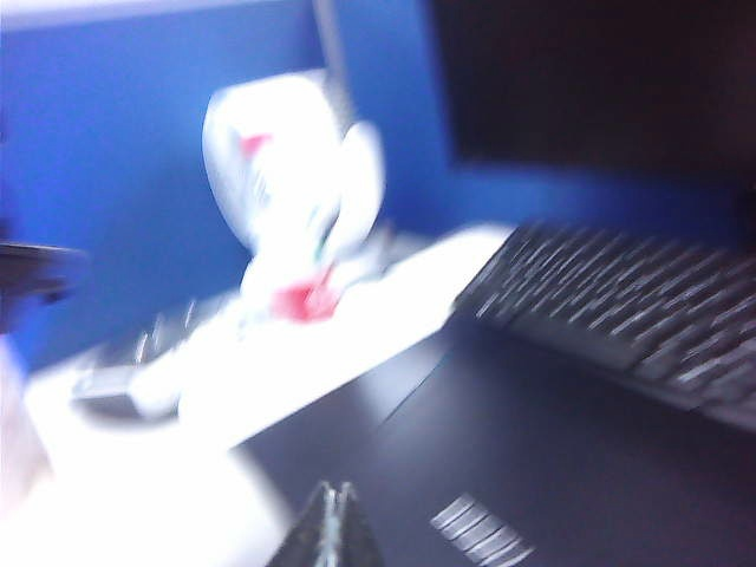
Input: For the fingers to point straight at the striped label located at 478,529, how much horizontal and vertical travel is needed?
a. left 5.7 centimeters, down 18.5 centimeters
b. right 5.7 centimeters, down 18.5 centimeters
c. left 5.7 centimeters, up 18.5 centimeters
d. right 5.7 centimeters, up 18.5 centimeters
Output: b. right 5.7 centimeters, down 18.5 centimeters
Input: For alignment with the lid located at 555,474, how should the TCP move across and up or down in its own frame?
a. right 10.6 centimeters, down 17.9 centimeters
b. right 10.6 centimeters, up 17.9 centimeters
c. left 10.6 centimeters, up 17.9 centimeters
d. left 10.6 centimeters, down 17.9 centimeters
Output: a. right 10.6 centimeters, down 17.9 centimeters
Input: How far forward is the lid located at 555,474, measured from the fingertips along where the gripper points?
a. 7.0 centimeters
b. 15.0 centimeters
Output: b. 15.0 centimeters
